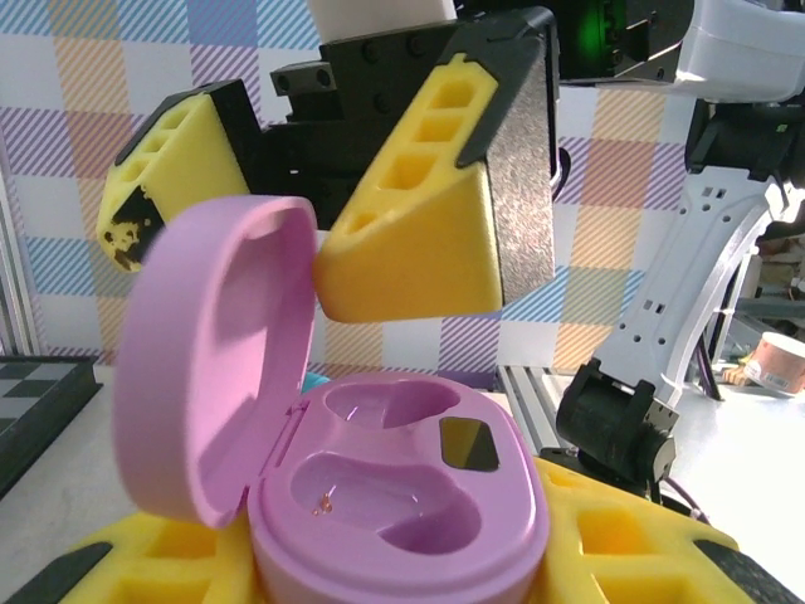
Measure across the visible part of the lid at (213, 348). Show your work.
True size: about 3.9 cm
Edge pixels: (177, 519), (246, 196)
Size in the image = sqrt((246 - 177)^2 + (519 - 196)^2) = 330 px
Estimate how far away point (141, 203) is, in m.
0.148
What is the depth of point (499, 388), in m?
0.719
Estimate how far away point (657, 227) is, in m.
0.695
